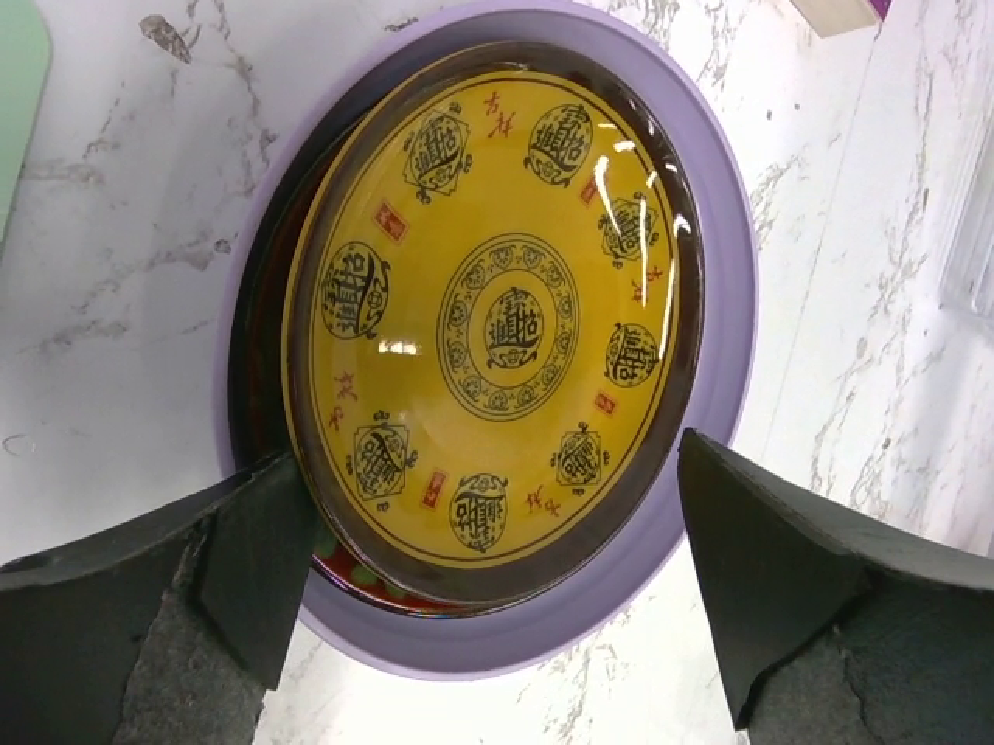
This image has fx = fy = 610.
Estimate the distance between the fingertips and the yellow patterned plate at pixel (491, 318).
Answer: The gap is 3.9 cm.
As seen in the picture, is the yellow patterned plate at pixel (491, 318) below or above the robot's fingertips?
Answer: The yellow patterned plate at pixel (491, 318) appears above the robot's fingertips in the picture.
